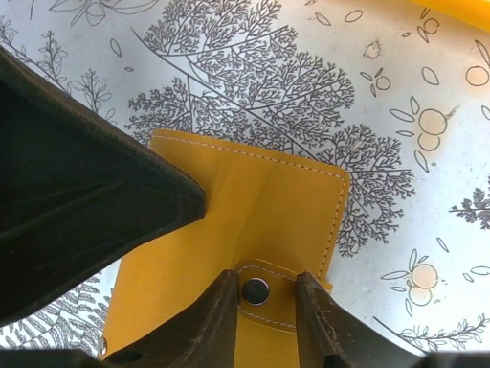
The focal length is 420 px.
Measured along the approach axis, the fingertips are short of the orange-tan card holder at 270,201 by 2.4 cm.
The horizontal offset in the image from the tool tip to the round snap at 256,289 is 0.4 cm to the left.
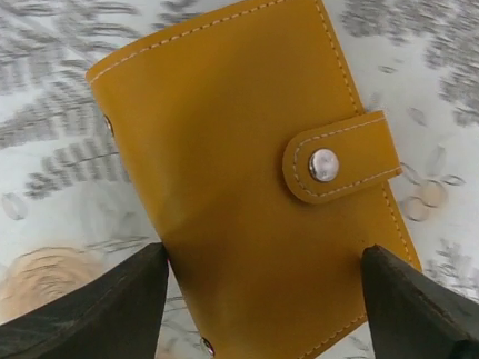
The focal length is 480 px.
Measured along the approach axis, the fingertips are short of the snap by 1.4 cm.
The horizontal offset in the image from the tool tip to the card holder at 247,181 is 0.5 cm to the left.
